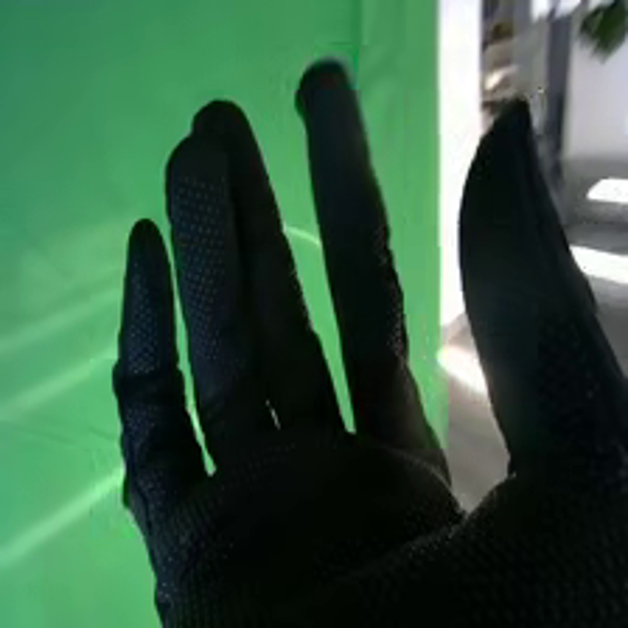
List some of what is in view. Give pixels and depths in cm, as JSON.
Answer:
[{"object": "green backdrop", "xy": [85, 113], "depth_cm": 59.6}]

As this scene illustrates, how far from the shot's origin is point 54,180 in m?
0.58

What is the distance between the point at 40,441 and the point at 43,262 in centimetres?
19.8

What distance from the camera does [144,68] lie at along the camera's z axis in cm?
64.1

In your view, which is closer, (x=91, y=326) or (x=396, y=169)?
(x=91, y=326)

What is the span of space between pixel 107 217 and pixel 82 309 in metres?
0.12

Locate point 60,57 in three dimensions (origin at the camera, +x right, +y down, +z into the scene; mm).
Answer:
(-464, -259, 568)

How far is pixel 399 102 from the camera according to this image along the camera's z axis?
96.0 centimetres

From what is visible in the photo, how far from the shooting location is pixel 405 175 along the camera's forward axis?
1.03 m

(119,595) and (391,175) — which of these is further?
(391,175)

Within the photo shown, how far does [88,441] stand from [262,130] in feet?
1.81

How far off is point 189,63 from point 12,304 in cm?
42.0

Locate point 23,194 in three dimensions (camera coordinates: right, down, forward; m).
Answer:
(-0.523, -0.117, 0.561)

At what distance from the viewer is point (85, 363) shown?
63.8 cm

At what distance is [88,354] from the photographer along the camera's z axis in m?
0.64

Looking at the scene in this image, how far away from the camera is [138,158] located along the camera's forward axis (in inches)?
25.67

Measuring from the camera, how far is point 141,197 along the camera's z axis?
66.4 cm
